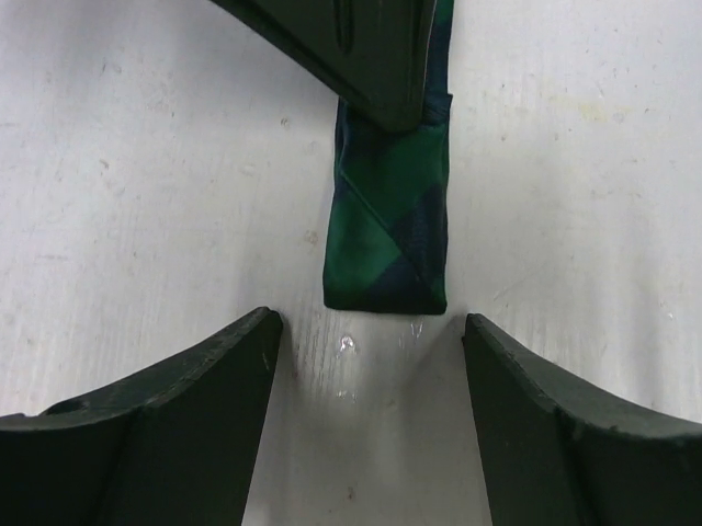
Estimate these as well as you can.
Query: What's the distance from my viewpoint to the point at x=677, y=169? Give it in cm. A rough figure will do. Format: JSON
Result: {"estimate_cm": 16}
Query: What's the distance from my viewpoint to the point at x=196, y=369? Give it in cm. A rough figure will do. Format: JSON
Result: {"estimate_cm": 10}
Query: What's the distance from my viewpoint to the point at x=528, y=329? Give it in cm. A rough figure will do. Format: JSON
Result: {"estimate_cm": 15}
Query: What's the distance from my viewpoint to the point at x=25, y=214? Give it in cm. A rough figure will do. Format: JSON
Result: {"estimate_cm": 17}
Query: What's the distance from my viewpoint to the point at x=517, y=262? Give it in cm. A rough figure will do. Format: JSON
Result: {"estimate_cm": 15}
Query: What's the distance from my viewpoint to the point at x=641, y=163? Give it in cm. A rough figure will do. Format: JSON
Result: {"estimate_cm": 16}
